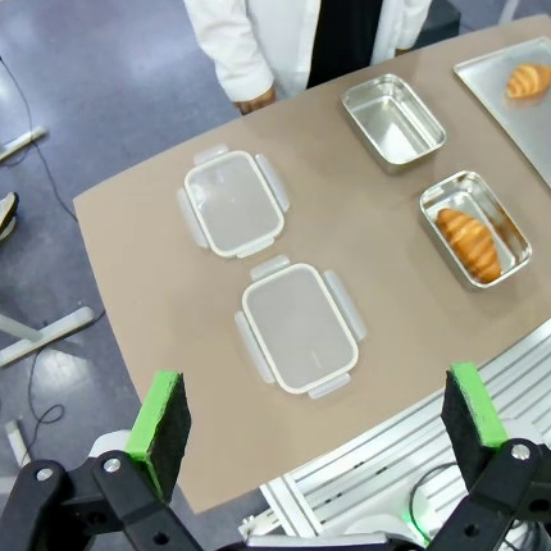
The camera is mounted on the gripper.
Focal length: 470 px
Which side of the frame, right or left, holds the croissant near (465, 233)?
Right

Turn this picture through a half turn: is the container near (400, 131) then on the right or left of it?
Left

